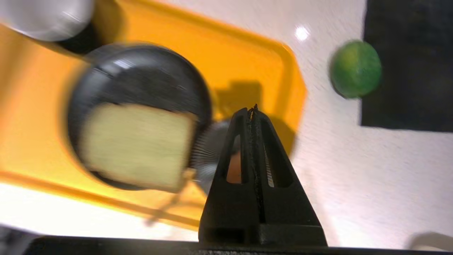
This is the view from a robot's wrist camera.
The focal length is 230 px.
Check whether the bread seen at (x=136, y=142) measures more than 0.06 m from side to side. yes
